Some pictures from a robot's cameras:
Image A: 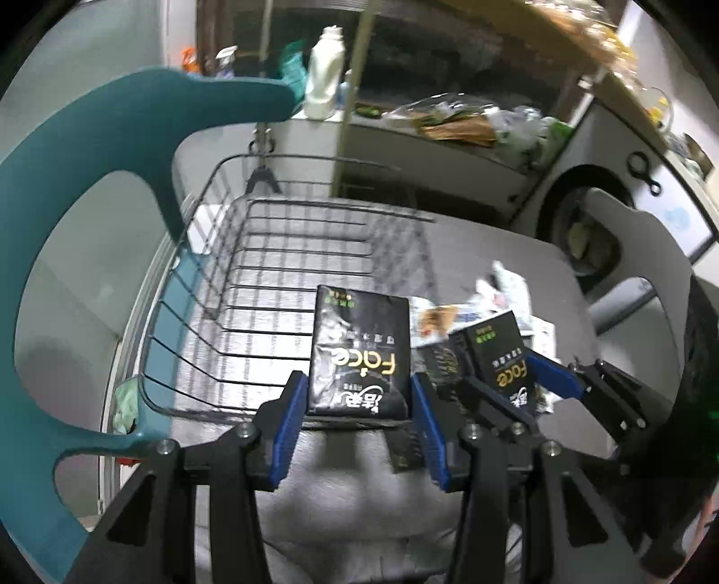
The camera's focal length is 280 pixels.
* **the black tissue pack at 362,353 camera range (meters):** 0.133
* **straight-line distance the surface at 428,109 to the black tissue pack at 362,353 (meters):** 1.043
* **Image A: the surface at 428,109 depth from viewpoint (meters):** 0.814
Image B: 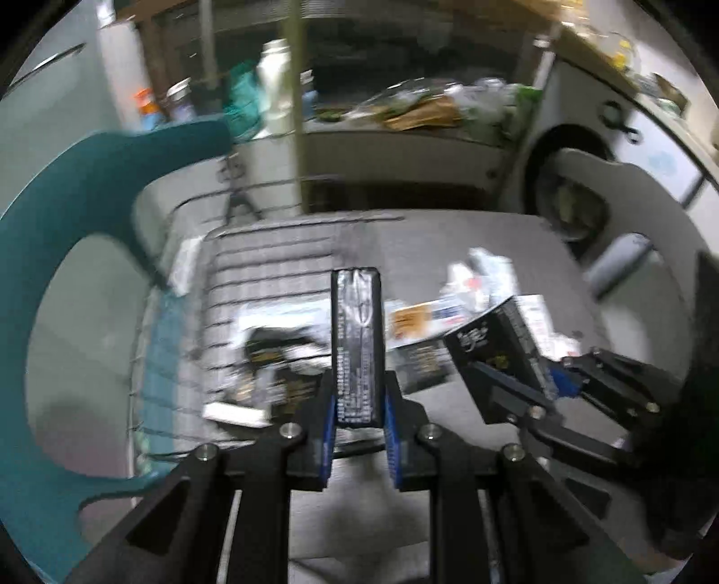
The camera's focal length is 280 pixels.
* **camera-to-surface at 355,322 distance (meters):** 0.118
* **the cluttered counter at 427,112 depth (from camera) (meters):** 0.787
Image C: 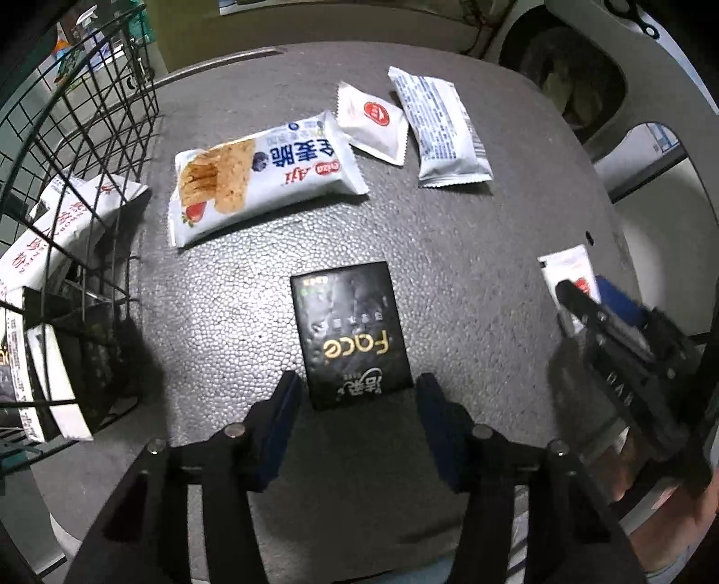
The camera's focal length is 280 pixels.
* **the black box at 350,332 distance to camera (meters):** 0.131
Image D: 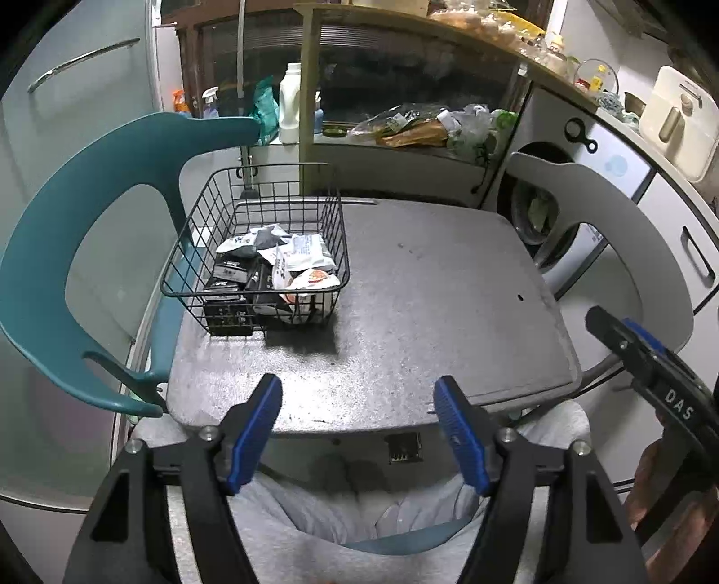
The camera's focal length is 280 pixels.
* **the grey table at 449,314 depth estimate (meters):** 0.464
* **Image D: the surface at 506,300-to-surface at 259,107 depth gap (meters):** 0.337
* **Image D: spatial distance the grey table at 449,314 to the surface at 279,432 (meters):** 0.334
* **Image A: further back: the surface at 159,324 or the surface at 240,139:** surface at 240,139
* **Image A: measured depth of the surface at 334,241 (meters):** 0.407
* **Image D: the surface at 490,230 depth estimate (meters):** 0.619
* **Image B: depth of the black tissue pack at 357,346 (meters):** 0.115
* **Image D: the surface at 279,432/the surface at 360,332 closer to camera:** surface at 279,432
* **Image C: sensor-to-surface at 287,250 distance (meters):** 0.148
